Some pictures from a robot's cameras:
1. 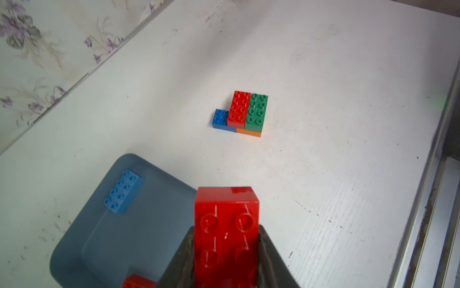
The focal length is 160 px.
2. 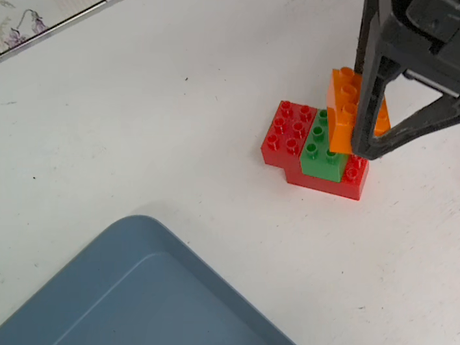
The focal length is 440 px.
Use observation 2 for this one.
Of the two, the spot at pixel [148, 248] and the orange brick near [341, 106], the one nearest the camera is the orange brick near [341, 106].
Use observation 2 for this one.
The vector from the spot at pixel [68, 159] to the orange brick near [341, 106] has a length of 0.287 metres.
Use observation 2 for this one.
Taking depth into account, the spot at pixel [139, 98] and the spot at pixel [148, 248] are 0.163 metres apart.
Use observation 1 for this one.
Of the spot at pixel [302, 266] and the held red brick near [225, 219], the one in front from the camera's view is the held red brick near [225, 219].
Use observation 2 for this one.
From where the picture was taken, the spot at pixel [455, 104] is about 0.178 metres away.
